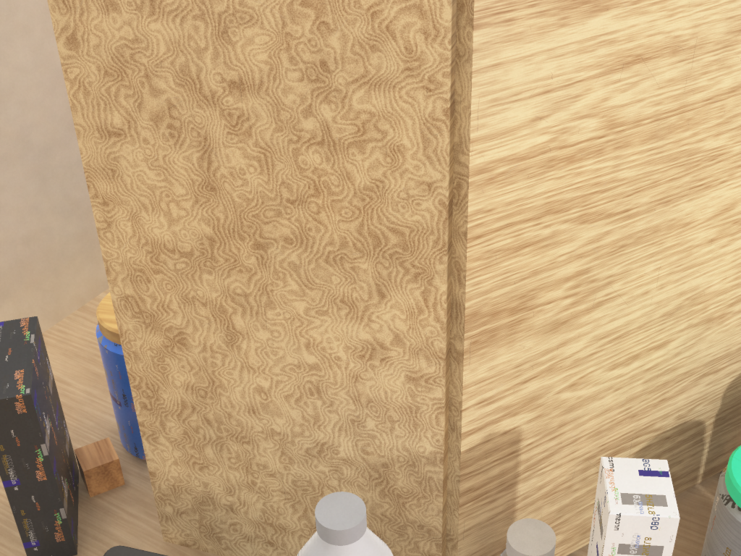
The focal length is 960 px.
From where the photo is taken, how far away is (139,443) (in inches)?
32.25

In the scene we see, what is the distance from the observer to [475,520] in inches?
25.44

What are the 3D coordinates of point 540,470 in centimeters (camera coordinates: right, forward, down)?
(11.7, 65.9, 13.1)

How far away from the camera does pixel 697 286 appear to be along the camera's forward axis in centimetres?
65.4

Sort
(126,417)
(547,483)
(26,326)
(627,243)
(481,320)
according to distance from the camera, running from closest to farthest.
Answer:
(481,320)
(627,243)
(547,483)
(26,326)
(126,417)

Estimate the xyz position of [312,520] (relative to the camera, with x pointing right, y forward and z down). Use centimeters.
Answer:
(-4.2, 68.8, 17.3)

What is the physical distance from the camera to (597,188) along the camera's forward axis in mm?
554

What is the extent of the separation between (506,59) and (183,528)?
455 millimetres

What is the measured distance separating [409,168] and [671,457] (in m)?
0.375

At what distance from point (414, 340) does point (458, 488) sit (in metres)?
0.116

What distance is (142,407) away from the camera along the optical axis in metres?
0.681

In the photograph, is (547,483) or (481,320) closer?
(481,320)

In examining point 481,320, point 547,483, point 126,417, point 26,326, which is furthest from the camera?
point 126,417

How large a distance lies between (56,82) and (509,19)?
715mm

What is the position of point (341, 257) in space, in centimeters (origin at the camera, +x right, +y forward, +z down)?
(-1.6, 55.4, -1.2)

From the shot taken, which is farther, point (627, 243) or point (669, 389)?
point (669, 389)

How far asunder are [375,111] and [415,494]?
0.889ft

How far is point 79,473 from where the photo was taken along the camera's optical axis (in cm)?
82.6

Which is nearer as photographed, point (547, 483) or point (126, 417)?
point (547, 483)

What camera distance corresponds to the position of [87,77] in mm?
544

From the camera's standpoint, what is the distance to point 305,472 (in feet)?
2.176

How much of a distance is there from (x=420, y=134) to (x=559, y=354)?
0.191 metres

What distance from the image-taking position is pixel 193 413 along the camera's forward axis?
66.8 cm
